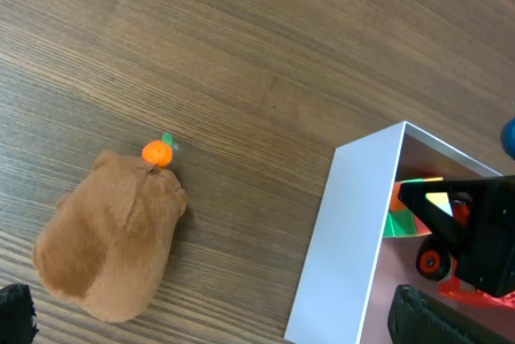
Should you shift left or right to be lined up with the brown plush? Left
Give me the range from the camera to the brown plush. I need it in cm. 21.8 centimetres
